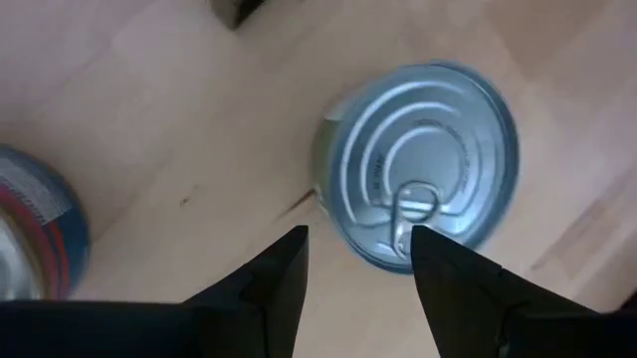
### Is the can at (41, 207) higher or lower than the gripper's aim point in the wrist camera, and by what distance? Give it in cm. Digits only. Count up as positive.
1.4

